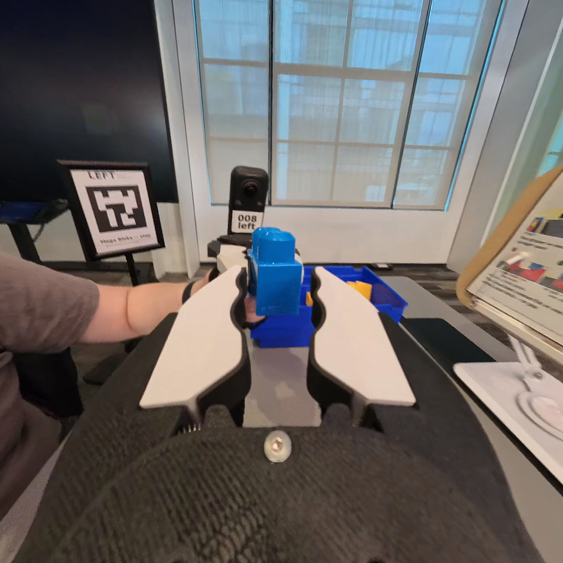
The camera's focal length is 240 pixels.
**What's the distance from my viewpoint to the surface at (308, 87), in feet? Digits only.**
8.2

**Is the distance from the camera to the surface at (162, 348) greater than the distance to the surface at (530, 323)? True or false?**
false

**At what distance from the camera does the surface at (444, 130) appear, in feet? Digits only.**
8.9

**which is nearer, the surface at (18, 166) or the surface at (139, 445)**
surface at (139, 445)

**Depth estimate for the surface at (376, 132), please. Report lengths in feet. Digits only.**
8.8

